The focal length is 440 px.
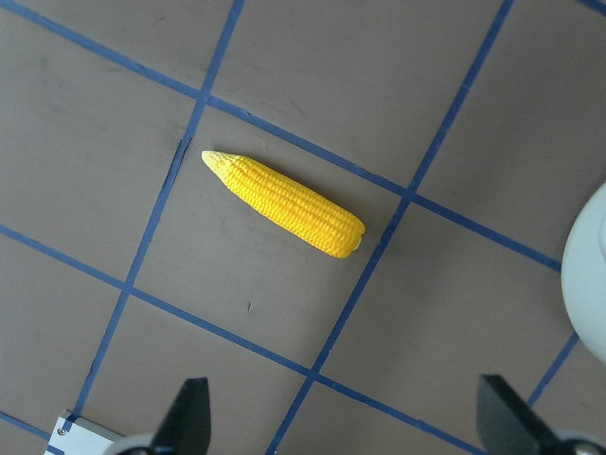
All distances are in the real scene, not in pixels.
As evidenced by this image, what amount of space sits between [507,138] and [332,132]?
0.18 m

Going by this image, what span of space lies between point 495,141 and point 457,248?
0.12 m

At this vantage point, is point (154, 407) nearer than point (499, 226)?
No

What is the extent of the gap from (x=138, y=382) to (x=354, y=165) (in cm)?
37.1

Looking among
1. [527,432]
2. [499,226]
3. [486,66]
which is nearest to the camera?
[527,432]

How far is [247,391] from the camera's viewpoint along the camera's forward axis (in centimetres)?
53.0

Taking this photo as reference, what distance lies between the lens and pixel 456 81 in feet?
1.45

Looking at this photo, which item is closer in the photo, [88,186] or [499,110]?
[499,110]

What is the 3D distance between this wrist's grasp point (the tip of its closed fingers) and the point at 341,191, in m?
0.33

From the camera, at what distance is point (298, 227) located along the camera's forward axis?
1.434 feet

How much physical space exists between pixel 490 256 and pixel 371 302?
0.14 m

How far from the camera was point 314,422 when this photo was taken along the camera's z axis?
533 millimetres

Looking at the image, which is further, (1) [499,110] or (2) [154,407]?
(2) [154,407]

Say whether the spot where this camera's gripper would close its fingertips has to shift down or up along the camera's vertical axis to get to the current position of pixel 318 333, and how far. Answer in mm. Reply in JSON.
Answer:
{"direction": "down", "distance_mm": 65}

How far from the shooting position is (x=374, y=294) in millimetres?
494

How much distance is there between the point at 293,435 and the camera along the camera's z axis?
0.54 m

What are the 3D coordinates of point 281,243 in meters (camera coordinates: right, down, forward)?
(-0.028, 0.018, 0.489)

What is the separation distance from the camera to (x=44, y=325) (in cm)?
53.1

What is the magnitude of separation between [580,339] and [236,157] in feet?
1.41

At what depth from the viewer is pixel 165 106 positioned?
0.47 m

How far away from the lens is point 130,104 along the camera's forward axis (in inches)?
18.44

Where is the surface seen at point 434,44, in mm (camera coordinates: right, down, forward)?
(126, -182, 435)

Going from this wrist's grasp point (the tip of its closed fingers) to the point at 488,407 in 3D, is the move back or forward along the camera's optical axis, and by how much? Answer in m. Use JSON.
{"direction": "back", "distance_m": 0.024}

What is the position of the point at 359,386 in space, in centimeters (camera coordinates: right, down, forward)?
(6.2, 18.9, 51.8)

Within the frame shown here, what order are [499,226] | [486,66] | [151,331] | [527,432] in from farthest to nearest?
[151,331]
[499,226]
[486,66]
[527,432]

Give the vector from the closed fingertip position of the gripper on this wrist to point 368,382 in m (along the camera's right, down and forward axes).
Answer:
(0.061, 0.125, 0.356)

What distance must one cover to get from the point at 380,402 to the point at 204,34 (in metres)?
0.46
